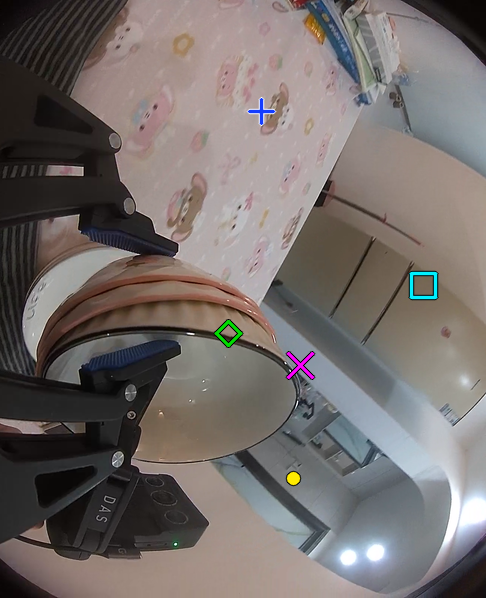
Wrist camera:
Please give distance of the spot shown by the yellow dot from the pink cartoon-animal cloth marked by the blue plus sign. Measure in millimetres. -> 2466mm
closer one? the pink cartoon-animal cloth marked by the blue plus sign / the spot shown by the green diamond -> The spot shown by the green diamond
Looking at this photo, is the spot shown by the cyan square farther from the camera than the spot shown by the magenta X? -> No
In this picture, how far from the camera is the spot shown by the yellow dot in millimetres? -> 1629mm
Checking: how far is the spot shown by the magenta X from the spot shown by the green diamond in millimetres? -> 1532mm
